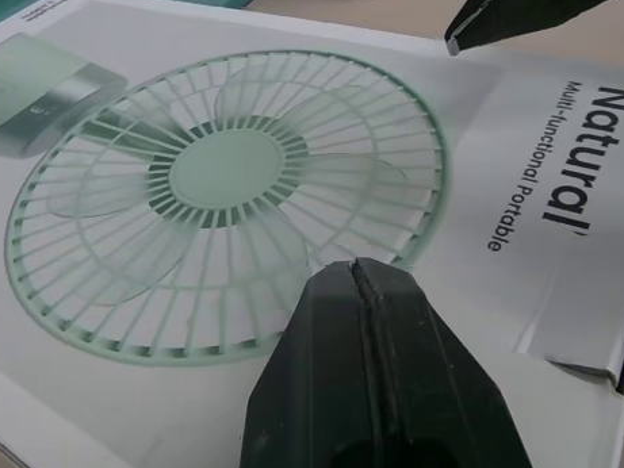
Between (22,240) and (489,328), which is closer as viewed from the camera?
(489,328)

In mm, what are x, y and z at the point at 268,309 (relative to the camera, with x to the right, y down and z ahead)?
(-8, 14, 103)

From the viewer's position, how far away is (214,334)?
3.98 inches

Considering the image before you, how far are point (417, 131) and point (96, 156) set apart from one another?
0.085 meters

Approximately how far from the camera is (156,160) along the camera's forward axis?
5.50 inches

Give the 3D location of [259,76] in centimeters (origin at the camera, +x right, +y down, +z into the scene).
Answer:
(-1.5, -4.6, 15.8)

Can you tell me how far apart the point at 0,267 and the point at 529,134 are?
12.7cm

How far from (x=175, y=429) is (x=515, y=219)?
0.257ft

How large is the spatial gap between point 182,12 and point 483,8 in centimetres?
11.9

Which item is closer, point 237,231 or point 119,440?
point 119,440

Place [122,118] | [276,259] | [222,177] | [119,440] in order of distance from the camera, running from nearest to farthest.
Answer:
1. [119,440]
2. [276,259]
3. [222,177]
4. [122,118]

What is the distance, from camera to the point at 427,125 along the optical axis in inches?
5.26

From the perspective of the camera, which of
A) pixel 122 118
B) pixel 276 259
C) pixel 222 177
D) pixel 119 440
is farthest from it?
pixel 122 118

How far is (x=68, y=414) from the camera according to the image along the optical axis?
0.094 metres

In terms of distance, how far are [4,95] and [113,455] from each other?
135 millimetres

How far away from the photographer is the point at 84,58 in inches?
7.23

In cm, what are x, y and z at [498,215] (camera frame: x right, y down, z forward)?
(4.0, -0.4, 11.3)

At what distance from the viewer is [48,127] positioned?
157 millimetres

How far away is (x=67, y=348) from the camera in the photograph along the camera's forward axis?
4.11 inches

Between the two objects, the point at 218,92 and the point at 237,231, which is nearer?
the point at 237,231

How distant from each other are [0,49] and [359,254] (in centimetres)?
16.8

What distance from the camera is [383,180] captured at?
0.403 feet

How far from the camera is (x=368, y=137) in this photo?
13.3 centimetres
